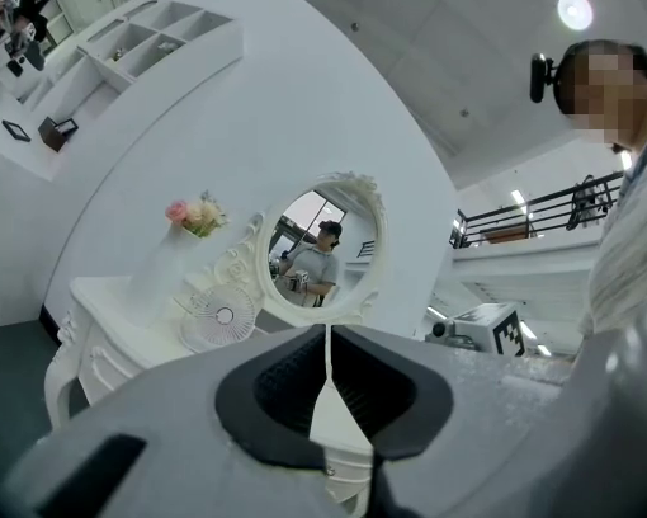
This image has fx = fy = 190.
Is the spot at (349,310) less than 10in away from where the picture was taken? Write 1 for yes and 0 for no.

0

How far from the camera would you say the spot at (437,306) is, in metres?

Approx. 4.738m

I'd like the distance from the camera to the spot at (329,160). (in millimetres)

Approx. 821mm

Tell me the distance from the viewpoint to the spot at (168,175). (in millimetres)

Approx. 637mm

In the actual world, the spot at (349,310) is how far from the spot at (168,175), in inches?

Approx. 38.3in

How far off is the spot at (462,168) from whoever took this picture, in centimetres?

Approx. 387.8cm

